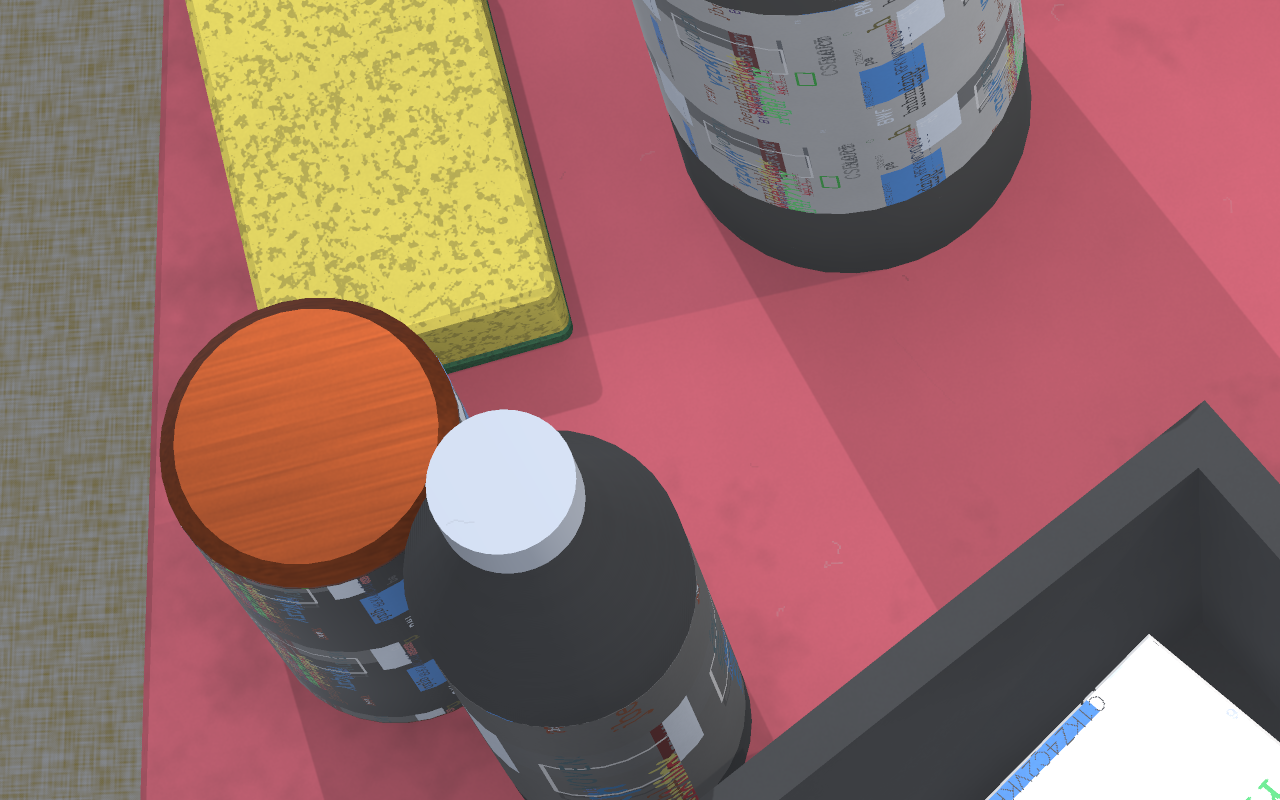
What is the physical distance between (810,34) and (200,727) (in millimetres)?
243

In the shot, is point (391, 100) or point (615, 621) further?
point (391, 100)

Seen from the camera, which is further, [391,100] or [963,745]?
[391,100]

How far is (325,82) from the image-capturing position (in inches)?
42.09

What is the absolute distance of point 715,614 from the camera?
970mm

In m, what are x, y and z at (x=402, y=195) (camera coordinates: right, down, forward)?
(-0.057, -0.049, 1.057)

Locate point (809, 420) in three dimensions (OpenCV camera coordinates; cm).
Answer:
(4.1, 0.5, 106.1)

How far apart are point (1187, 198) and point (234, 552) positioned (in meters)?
0.266

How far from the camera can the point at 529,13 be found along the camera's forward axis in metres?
1.105

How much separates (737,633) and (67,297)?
99.9 centimetres

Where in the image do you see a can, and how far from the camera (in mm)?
(317, 491), 940 mm

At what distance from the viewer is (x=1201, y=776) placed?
0.861m

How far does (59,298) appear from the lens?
1998 mm

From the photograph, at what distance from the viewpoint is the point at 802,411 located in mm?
1062

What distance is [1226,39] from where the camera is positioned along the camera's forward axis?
1079mm

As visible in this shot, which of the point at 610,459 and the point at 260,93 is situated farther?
the point at 260,93

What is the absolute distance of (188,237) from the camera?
3.600 feet

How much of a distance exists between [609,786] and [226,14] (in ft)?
0.748
